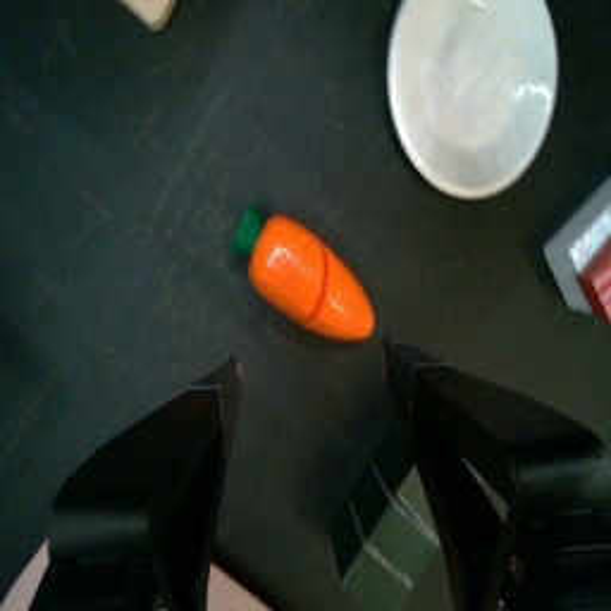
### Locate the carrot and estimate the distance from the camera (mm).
(309, 273), 186mm

